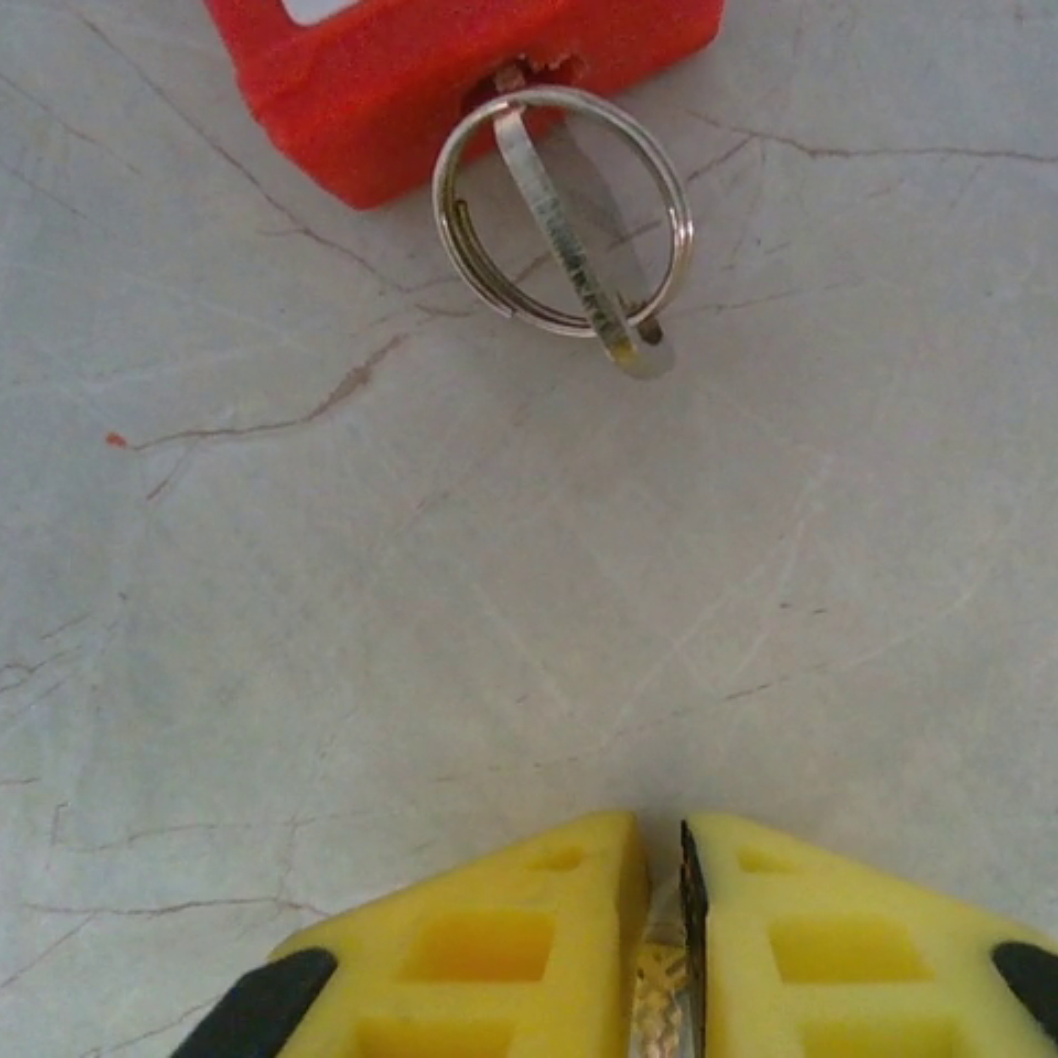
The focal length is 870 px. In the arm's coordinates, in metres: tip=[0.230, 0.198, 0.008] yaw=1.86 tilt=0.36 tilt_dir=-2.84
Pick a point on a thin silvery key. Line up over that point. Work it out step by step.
Thin silvery key: pixel (673, 992)
Where the gripper would land: (658, 858)
Error right in the image ≈ 0.002 m
Error up in the image ≈ -0.015 m
Image right, in the arm's axes = (cos(yaw), sin(yaw)) = (cos(1.86), sin(1.86)) = (-0.285, 0.958)
Image up, in the arm's axes = (-sin(yaw), cos(yaw)) = (-0.958, -0.285)
Move = error right × image right + error up × image up = 0.002 × (-0.285, 0.958) + (-0.015) × (-0.958, -0.285) = (0.014, 0.006) m
New position = tip + move = (0.230, 0.198) + (0.014, 0.006) = (0.244, 0.204) m
Length of the move = √(0.014² + 0.006²) = 0.015 m
Lined up before moving (within 0.02 m)? 0.015 < 0.02, so yes
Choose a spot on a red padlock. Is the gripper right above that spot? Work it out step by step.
Red padlock: pixel (459, 67)
Where the gripper would land: (658, 858)
Error right in the image ≈ -0.014 m
Error up in the image ≈ 0.073 m
Image right, in the arm's axes = (cos(yaw), sin(yaw)) = (cos(1.86), sin(1.86)) = (-0.285, 0.958)
Image up, in the arm's axes = (-sin(yaw), cos(yaw)) = (-0.958, -0.285)
Move = error right × image right + error up × image up = -0.014 × (-0.285, 0.958) + 0.073 × (-0.958, -0.285) = (-0.066, -0.034) m
New position = tip + move = (0.230, 0.198) + (-0.066, -0.034) = (0.164, 0.164) m
Length of the move = √((-0.066)² + (-0.034)²) = 0.074 m
Lined up (within 0.02 m)? 0.074 ≥ 0.02, so no
